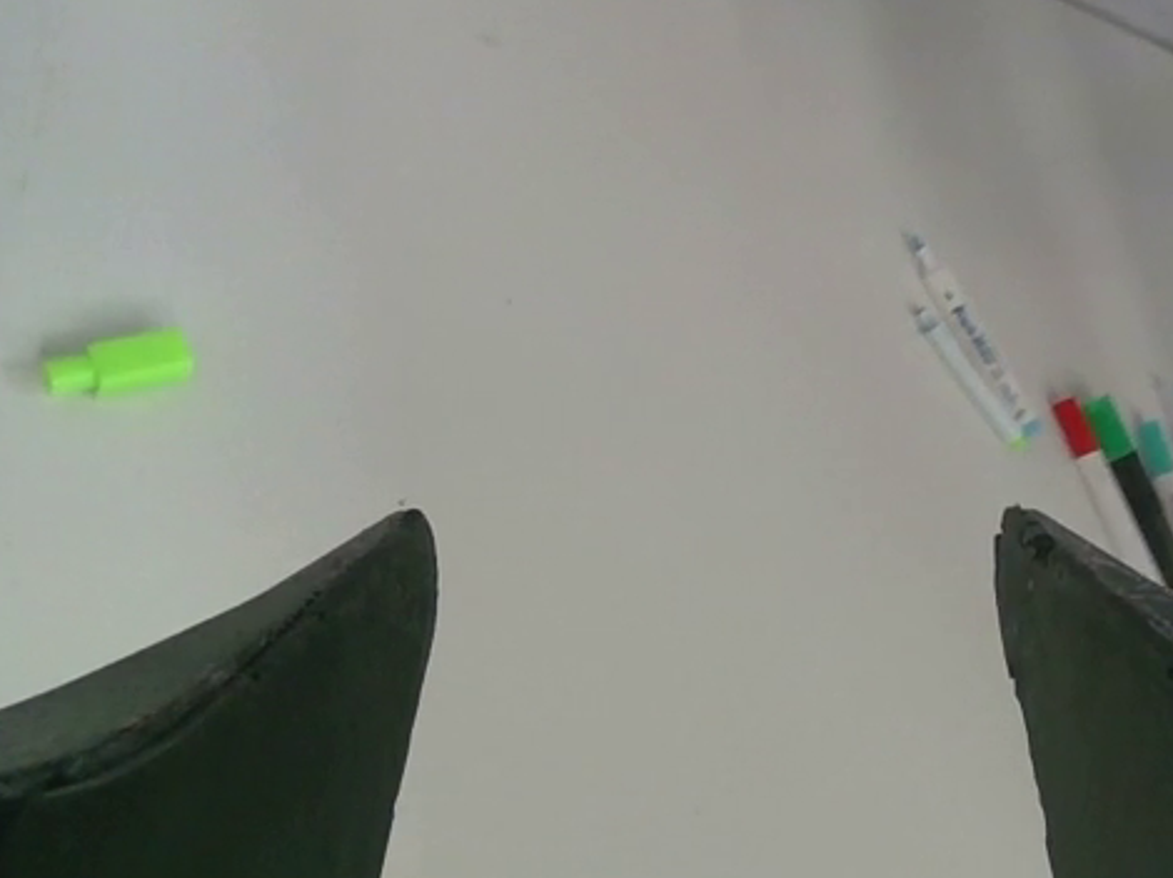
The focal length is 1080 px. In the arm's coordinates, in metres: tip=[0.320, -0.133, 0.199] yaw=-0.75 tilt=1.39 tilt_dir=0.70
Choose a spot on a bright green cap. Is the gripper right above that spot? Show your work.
Bright green cap: at (1099, 407)
Where the gripper would land: (311, 732)
Gap right in the image ≈ 0.361 m
Gap up in the image ≈ 0.196 m
Image right, in the arm's axes = (cos(yaw), sin(yaw)) = (cos(-0.75), sin(-0.75)) = (0.732, -0.682)
Image up, in the arm's axes = (-sin(yaw), cos(yaw)) = (0.682, 0.732)
Move = gap right * image right + gap up * image up = 0.361 * (0.732, -0.682) + 0.196 * (0.682, 0.732) = (0.398, -0.103) m
New position = tip + move = (0.320, -0.133) + (0.398, -0.103) = (0.718, -0.236) m
Length of the move = sqrt(0.398^2 + (-0.103)^2) = 0.411 m
Lined up (within 0.02 m)? 0.411 >= 0.02, so no
